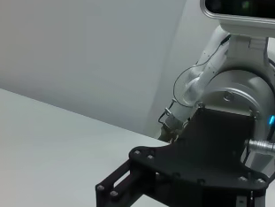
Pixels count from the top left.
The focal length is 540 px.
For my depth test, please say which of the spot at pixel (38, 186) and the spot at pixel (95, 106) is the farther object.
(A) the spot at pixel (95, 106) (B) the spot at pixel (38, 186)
(A)
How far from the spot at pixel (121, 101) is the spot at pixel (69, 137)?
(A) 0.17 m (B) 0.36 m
(A)
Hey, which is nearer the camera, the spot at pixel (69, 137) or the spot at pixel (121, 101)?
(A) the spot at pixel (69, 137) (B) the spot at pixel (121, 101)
(A)
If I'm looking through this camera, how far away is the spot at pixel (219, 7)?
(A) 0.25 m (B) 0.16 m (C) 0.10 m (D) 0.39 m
(D)
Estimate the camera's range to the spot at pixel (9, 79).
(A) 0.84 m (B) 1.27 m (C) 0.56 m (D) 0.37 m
(A)
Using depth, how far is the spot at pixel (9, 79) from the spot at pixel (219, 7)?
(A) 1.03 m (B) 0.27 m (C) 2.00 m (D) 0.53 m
(D)
